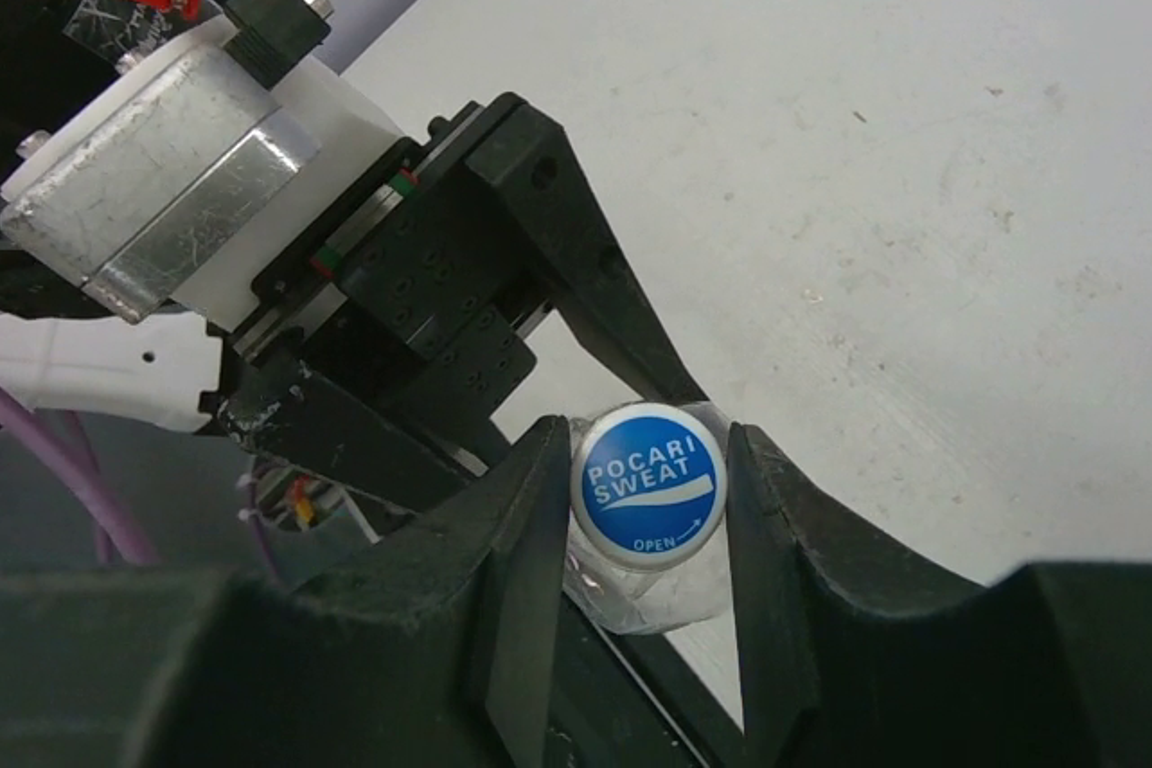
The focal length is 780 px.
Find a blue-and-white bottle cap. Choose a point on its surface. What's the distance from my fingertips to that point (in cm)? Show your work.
Where the fingertips would meet: at (647, 431), depth: about 14.9 cm
Blue-and-white bottle cap: at (649, 466), depth: about 13.8 cm
Ahead = object depth - fingertip depth = 13.8 - 14.9 = -1.1 cm
Right of the fingertips: about 0.1 cm
Down from the fingertips: about 0.5 cm
Straight-line distance = sqrt(ahead^2 + right^2 + down^2) = sqrt((-1.1)^2 + 0.1^2 + 0.5^2) = 1.2 cm
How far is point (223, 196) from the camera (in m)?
0.122
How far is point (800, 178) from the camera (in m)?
0.563
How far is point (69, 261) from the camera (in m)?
0.115
